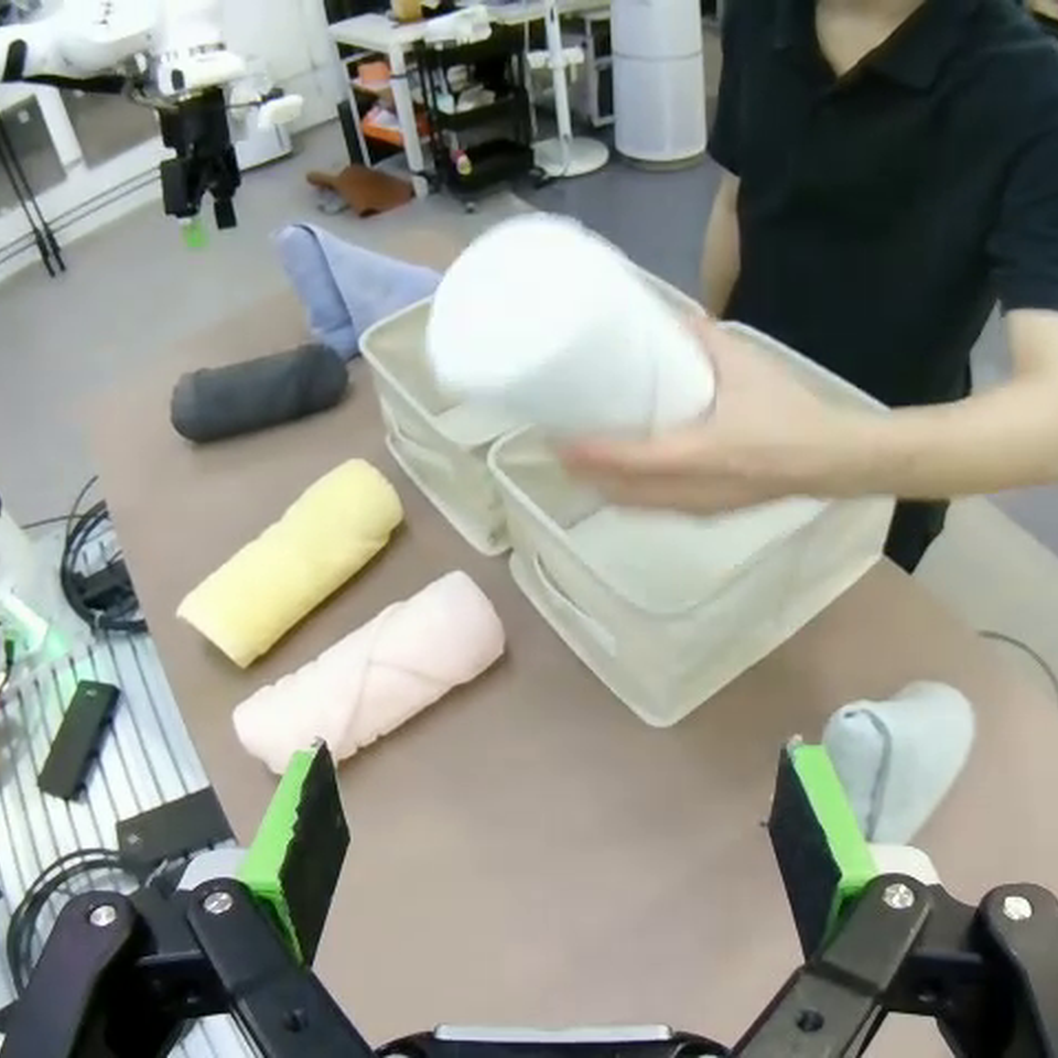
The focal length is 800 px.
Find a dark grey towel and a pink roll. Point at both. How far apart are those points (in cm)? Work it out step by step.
Dark grey towel: pixel (283, 386), depth ≈ 85.6 cm
Pink roll: pixel (435, 640), depth ≈ 60.4 cm
Gap across the image ≈ 32.6 cm
Depth gap = 85.6 - 60.4 = 25.2 cm
Straight-line distance = sqrt(gap across the image^2 + depth gap^2) = sqrt(32.6^2 + 25.2^2) = 41.2 cm
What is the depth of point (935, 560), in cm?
174.4
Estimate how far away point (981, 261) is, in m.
0.572
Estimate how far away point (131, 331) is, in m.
2.760
